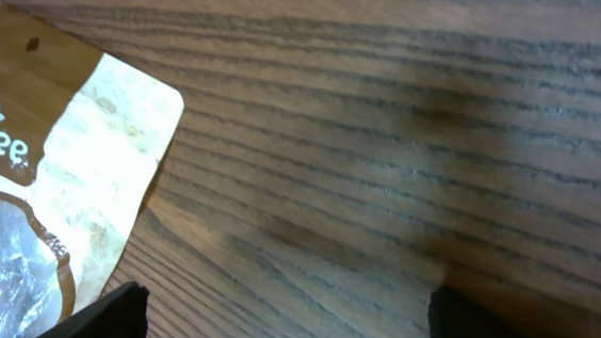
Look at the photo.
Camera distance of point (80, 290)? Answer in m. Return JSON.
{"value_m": 0.150}
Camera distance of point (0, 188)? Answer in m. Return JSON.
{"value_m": 0.143}
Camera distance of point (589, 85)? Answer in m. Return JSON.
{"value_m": 0.084}
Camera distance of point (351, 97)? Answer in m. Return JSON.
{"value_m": 0.106}
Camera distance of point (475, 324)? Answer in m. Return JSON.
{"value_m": 0.072}
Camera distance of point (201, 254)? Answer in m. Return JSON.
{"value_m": 0.133}
